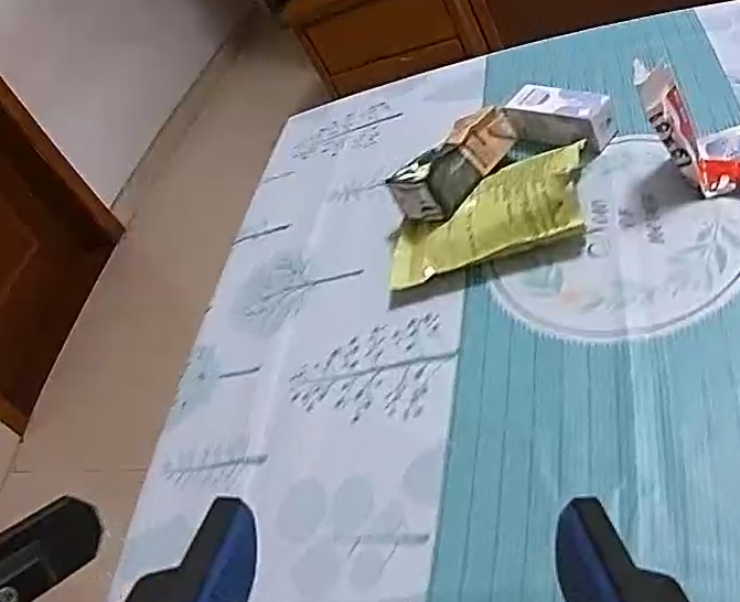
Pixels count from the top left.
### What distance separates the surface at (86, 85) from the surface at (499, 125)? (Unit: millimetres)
2356 millimeters.

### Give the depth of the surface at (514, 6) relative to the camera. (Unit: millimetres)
1701 millimeters.

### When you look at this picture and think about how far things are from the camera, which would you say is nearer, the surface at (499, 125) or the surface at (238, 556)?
The surface at (238, 556).

